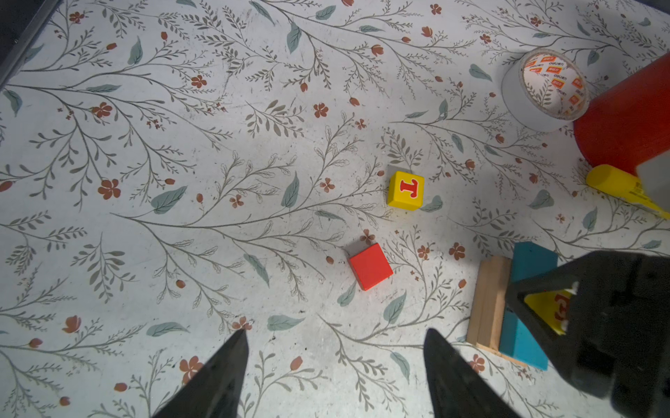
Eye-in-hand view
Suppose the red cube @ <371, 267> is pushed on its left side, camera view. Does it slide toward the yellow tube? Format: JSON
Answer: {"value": "yes"}
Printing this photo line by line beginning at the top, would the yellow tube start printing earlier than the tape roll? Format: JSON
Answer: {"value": "no"}
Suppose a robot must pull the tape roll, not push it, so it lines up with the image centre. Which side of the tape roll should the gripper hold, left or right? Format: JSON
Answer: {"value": "left"}
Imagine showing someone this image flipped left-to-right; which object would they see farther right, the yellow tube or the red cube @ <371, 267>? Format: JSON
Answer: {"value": "the red cube"}
